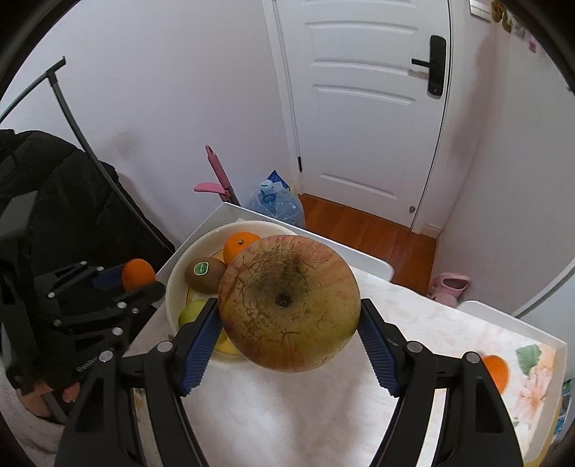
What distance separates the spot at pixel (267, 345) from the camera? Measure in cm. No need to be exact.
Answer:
8 centimeters
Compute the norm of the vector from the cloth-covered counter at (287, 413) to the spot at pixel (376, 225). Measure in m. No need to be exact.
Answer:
1.24 meters
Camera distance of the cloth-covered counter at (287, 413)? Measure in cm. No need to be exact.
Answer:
18 centimeters
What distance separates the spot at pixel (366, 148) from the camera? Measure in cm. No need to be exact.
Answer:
99 centimeters
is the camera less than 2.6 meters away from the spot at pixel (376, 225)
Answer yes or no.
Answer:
yes
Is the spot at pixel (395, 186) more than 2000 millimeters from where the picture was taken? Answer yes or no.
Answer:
no
